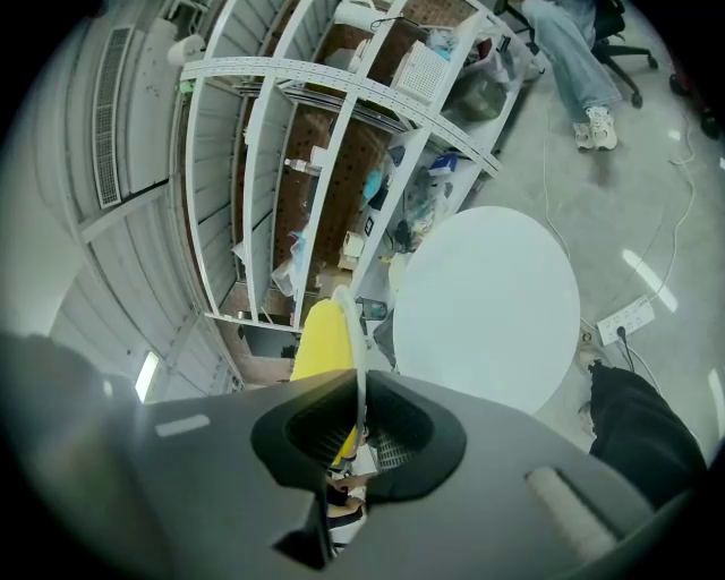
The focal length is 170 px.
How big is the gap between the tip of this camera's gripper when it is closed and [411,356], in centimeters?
42.3

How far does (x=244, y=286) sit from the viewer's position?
1.921 meters

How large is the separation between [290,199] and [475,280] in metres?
1.596

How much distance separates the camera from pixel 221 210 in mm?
1118

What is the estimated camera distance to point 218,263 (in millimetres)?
1284

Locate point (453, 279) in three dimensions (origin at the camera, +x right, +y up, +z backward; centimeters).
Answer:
(20.6, 1.9, -37.5)

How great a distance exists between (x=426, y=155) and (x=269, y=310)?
102.97 inches

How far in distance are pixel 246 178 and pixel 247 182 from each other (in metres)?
0.025

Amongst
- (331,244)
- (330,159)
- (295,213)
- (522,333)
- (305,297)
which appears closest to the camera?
(522,333)

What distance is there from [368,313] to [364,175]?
1240mm

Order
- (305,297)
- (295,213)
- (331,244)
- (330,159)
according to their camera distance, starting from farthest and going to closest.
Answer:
1. (305,297)
2. (331,244)
3. (295,213)
4. (330,159)

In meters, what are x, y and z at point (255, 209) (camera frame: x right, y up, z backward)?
(-0.755, 0.540, -1.003)

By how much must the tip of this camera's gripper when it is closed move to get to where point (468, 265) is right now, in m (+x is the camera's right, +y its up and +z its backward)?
(0.230, 0.100, -0.232)

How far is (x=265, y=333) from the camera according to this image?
6.836 feet

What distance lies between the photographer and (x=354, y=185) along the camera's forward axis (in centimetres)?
137.9

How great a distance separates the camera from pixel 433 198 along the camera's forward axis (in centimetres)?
114.6

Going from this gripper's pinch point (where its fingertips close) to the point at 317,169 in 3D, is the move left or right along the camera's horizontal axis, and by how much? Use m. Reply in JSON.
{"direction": "left", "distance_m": 0.262}

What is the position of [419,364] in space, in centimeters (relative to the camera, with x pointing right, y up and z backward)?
(14.9, -21.1, -43.8)

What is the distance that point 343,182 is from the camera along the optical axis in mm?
1356

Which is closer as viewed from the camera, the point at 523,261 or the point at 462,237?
the point at 523,261

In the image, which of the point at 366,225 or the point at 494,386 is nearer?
the point at 494,386

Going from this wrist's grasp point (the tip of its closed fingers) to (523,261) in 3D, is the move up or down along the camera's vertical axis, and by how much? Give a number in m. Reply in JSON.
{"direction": "up", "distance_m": 0.096}

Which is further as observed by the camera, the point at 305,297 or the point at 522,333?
the point at 305,297

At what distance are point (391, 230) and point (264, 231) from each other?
115.5 cm

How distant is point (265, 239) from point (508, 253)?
1.685 metres

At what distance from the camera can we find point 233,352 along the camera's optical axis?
310.2 centimetres

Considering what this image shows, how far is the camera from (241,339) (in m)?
2.057
